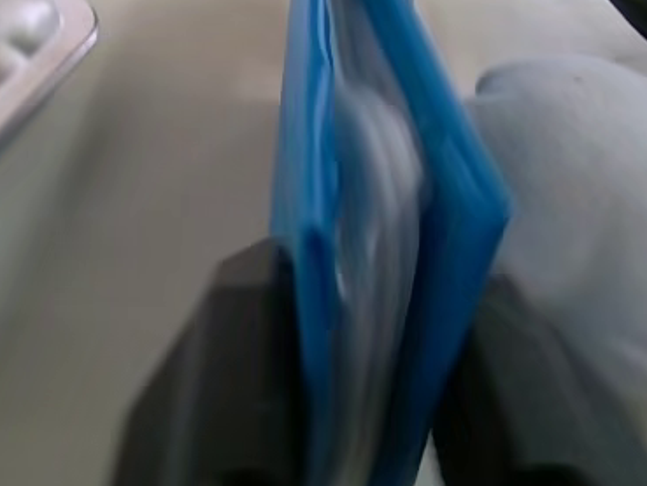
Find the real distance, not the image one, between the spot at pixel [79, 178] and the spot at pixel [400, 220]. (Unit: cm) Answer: 15.4 cm
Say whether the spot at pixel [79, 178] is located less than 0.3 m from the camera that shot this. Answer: yes
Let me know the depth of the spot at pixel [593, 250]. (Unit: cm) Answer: 12.8 cm
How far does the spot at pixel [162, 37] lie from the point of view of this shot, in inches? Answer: 10.9 in
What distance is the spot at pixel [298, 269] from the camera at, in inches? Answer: 2.7 in
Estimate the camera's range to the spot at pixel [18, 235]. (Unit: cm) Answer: 17.8 cm
